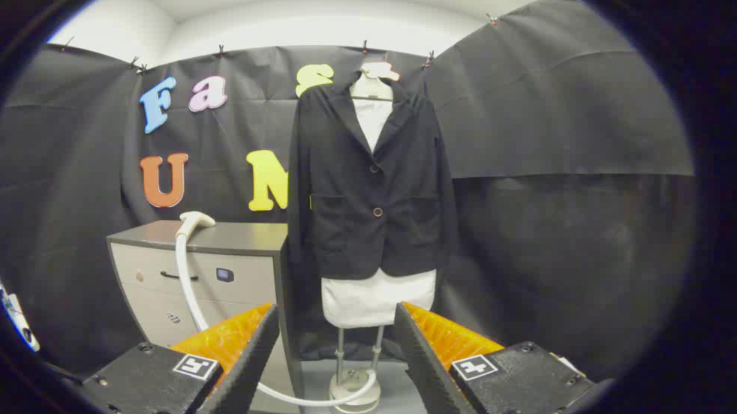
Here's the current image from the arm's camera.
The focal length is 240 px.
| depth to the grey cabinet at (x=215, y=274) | 18 in. |
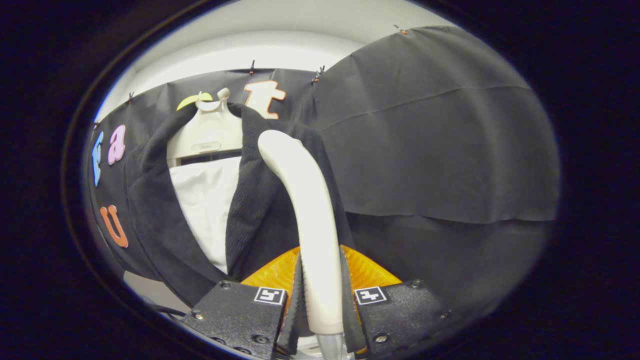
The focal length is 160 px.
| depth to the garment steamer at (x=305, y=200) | 4 in. |
